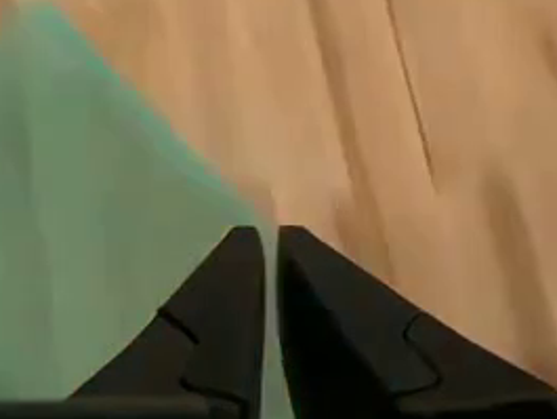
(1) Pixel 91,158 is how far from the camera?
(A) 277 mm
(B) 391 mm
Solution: (B) 391 mm
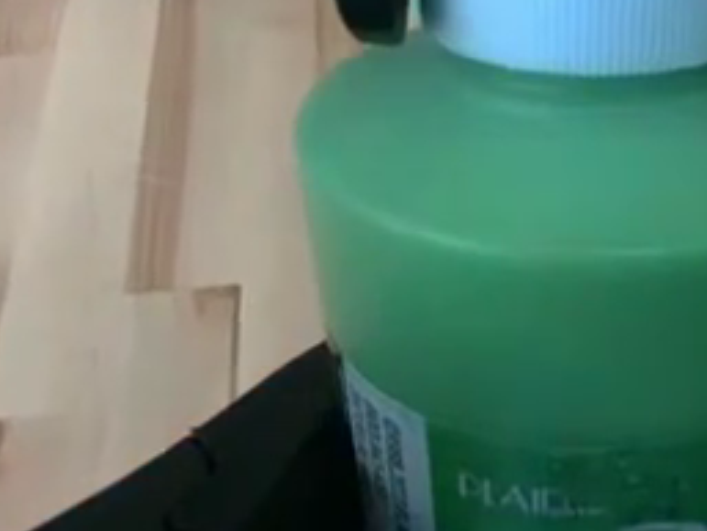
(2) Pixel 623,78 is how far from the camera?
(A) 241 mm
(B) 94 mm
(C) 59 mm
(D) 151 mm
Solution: (C) 59 mm
